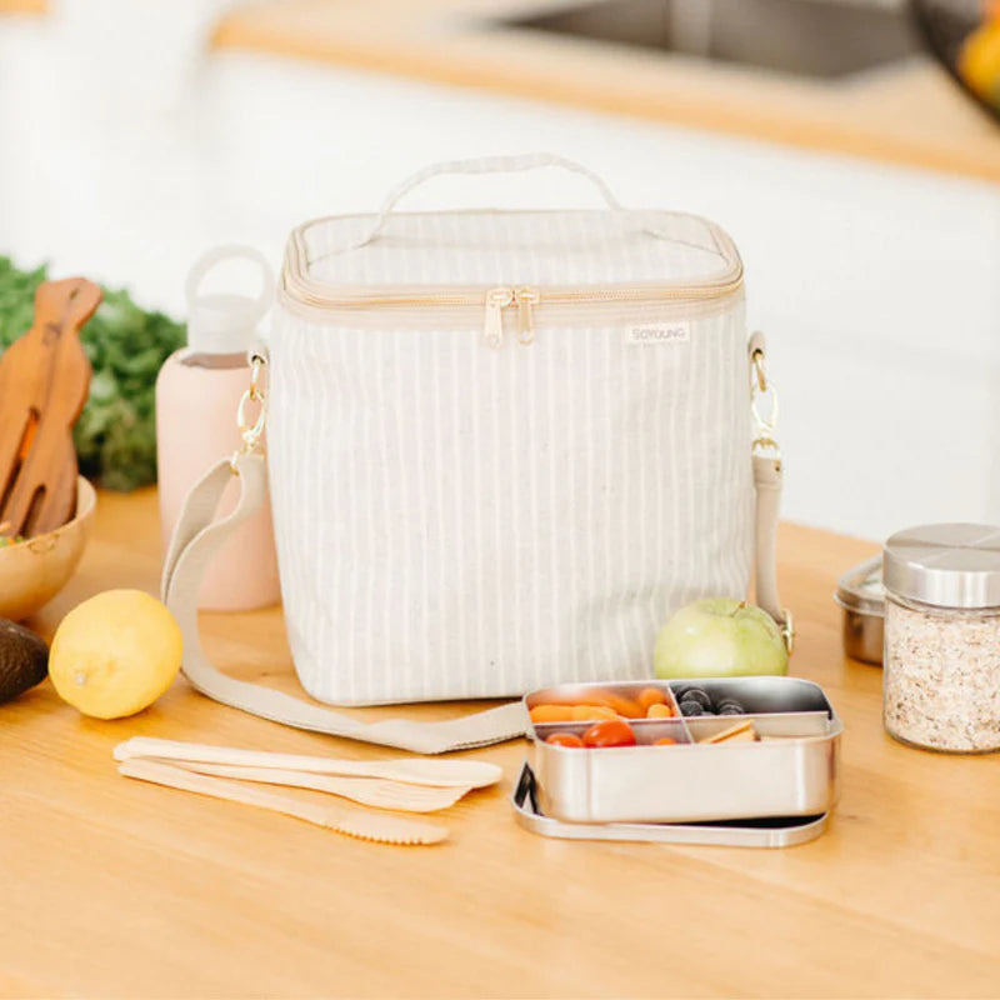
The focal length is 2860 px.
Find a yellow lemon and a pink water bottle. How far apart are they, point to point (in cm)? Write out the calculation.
Yellow lemon: at (115, 654), depth ≈ 158.1 cm
Pink water bottle: at (216, 429), depth ≈ 172.6 cm
Offset in the image plane ≈ 13.5 cm
Depth offset = 172.6 − 158.1 = 14.5 cm
Straight-line distance = √(offset in the image plane² + depth offset²) = √(13.5² + 14.5²) = 19.8 cm
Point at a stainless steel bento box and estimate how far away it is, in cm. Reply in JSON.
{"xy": [691, 761], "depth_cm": 144.4}
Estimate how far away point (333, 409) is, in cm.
158.8
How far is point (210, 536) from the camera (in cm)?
165.5
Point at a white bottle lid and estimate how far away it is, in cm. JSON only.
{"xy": [226, 308], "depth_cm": 173.5}
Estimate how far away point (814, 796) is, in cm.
144.8
